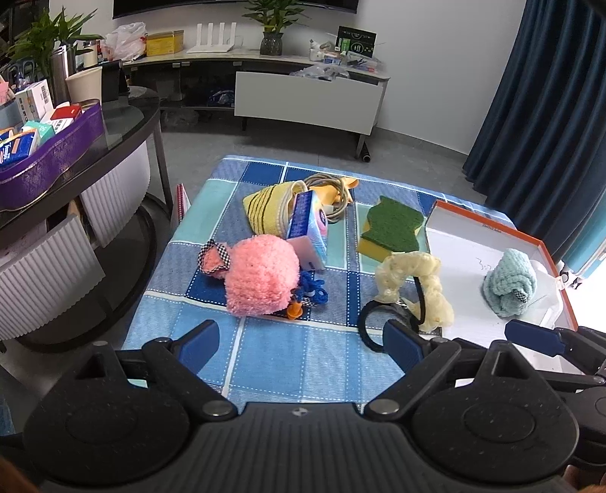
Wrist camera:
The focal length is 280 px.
Of pixel (179, 174) and the pink plush at pixel (261, 281), the camera is closer to the pink plush at pixel (261, 281).
Of pixel (433, 184) and pixel (352, 379), the camera is closer to pixel (352, 379).
Pixel (256, 151) lies at roughly 125.3 centimetres from the camera.
Pixel (171, 212) sits 79.3 centimetres from the camera.
The range from the camera to pixel (373, 354) is 24.7 centimetres.
The vector from the pink plush at pixel (261, 281) to pixel (373, 354) has a length of 12.5 centimetres.
In camera coordinates, pixel (388, 357) has a depth of 24.6 centimetres.
